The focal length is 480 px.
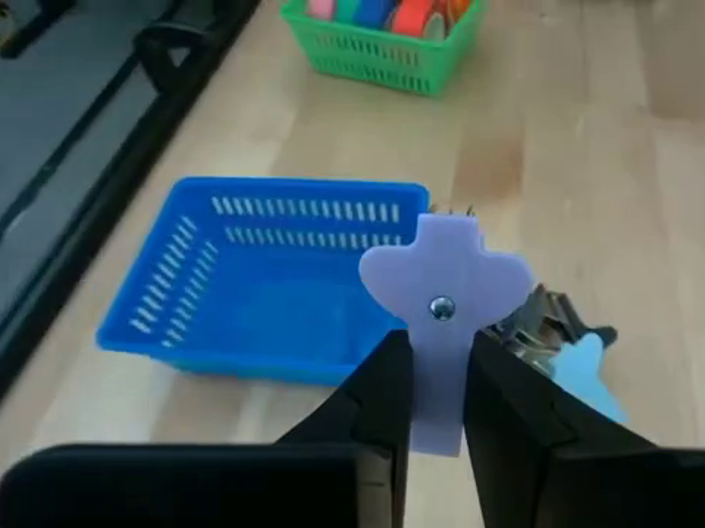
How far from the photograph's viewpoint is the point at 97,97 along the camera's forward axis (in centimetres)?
193.7

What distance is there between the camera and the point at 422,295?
9.4 cm

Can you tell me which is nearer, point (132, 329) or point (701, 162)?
point (132, 329)

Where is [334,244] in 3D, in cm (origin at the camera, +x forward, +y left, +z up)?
(30.6, 1.1, 1.3)

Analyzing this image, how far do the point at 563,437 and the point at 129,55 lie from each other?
7.974ft

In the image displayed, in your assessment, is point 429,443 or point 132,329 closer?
point 429,443

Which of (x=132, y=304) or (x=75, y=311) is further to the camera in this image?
(x=75, y=311)

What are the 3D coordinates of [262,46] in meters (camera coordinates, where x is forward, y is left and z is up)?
(0.477, 0.088, 0.215)

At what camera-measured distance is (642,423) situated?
0.23 m

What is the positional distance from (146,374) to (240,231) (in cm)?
10.3

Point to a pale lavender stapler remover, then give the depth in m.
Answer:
(436,299), 0.093 m

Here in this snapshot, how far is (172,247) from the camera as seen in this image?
285 millimetres

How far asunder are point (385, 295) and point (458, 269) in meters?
0.02

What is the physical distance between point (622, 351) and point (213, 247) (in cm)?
25.5

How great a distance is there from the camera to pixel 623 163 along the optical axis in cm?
32.4

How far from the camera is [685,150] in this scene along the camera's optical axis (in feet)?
1.06

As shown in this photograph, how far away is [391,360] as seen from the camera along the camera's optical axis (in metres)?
0.09

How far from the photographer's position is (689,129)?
33.2cm

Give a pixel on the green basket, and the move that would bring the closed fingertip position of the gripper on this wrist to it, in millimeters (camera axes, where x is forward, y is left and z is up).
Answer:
(382, 53), offset (268, -6, 187)
